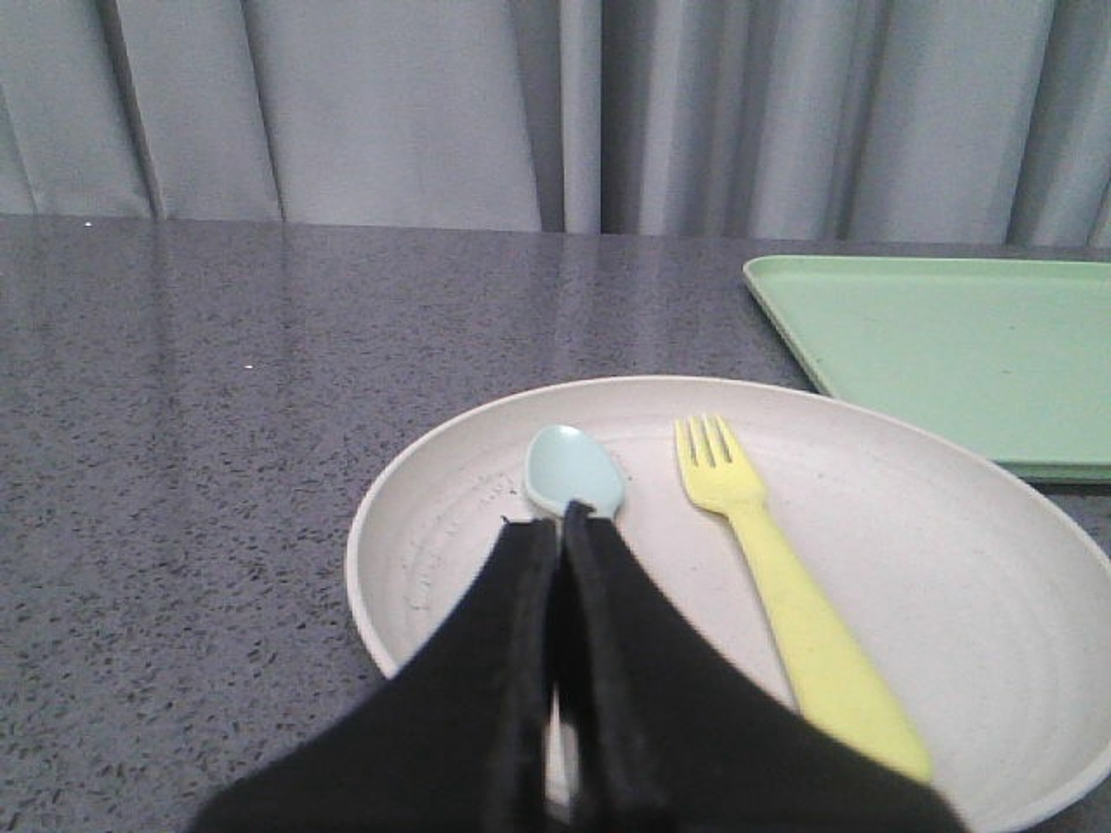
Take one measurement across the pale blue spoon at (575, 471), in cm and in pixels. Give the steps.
True span ≈ 3.4 cm
Endpoints: (525, 470), (622, 473)
Span in the image = √((622 − 525)² + (473 − 470)²) = 97 px
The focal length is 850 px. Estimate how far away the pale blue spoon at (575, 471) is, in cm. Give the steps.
Distance = focal length × true span / span in the image = 850 × 3.4 / 97 = 29.8 cm
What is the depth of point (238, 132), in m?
0.611
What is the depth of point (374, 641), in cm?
18.4
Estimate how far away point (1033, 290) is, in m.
0.521
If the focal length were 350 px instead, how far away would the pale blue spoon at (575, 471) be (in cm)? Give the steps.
Distance = focal length × true span / span in the image = 350 × 3.4 / 97 = 12.3 cm
